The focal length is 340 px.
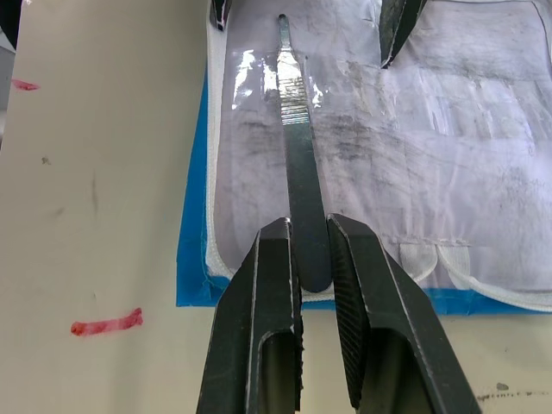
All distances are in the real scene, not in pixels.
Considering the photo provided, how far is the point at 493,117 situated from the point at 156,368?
16.9 centimetres

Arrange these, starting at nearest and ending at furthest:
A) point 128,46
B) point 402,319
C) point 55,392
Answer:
point 402,319
point 55,392
point 128,46

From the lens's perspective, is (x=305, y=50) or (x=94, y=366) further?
(x=305, y=50)

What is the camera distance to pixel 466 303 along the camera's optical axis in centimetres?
11.5

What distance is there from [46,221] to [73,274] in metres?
0.023

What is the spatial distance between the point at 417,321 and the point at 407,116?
0.100 meters

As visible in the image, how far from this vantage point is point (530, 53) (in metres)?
0.170

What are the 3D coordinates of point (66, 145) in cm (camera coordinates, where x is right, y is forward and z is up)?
(-8.4, 13.5, 2.4)

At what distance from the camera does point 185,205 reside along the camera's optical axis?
11.7 cm

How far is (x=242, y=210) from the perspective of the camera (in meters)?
0.115

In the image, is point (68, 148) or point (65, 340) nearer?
point (65, 340)

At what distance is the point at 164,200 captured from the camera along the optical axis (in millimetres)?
129

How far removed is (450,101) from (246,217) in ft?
0.342

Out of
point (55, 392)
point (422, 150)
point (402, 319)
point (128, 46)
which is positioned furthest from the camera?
point (128, 46)

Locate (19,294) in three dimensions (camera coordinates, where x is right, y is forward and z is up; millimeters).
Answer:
(-87, 113, -30)

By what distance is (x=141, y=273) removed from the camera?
12.1cm

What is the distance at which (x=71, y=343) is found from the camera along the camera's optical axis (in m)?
0.110

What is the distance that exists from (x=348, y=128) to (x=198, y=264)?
0.241ft

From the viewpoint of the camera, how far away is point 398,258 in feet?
0.373

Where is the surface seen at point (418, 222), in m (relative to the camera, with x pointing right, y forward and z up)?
(0.051, 0.121, -0.006)

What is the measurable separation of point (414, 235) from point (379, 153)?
0.033 meters

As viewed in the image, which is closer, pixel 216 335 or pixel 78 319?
pixel 216 335

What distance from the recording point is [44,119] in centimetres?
13.7
